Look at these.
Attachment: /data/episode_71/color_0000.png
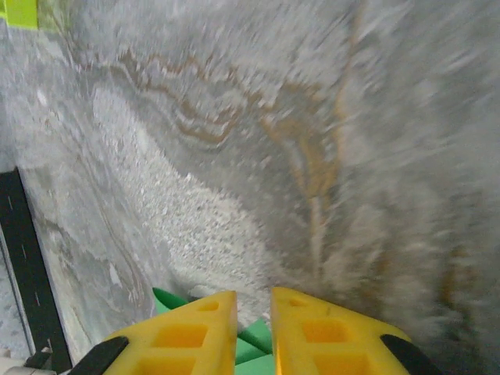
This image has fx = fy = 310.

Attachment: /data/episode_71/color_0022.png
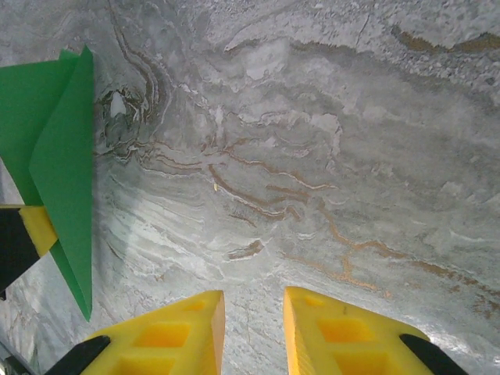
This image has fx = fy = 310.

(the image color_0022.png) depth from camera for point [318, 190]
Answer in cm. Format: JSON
{"result_cm": 12.8}

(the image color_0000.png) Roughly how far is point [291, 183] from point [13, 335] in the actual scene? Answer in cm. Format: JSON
{"result_cm": 80.2}

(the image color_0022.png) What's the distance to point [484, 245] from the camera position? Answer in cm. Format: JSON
{"result_cm": 9.4}

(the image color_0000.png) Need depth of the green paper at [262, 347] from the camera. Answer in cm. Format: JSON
{"result_cm": 11.1}

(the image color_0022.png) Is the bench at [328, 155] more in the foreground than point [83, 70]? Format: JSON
{"result": true}

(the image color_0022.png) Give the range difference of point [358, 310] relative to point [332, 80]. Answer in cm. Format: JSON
{"result_cm": -4.7}

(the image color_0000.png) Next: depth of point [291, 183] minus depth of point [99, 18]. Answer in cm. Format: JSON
{"result_cm": -6.7}

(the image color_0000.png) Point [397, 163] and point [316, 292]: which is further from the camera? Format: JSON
{"result": "point [316, 292]"}

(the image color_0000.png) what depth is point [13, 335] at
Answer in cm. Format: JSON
{"result_cm": 62.7}

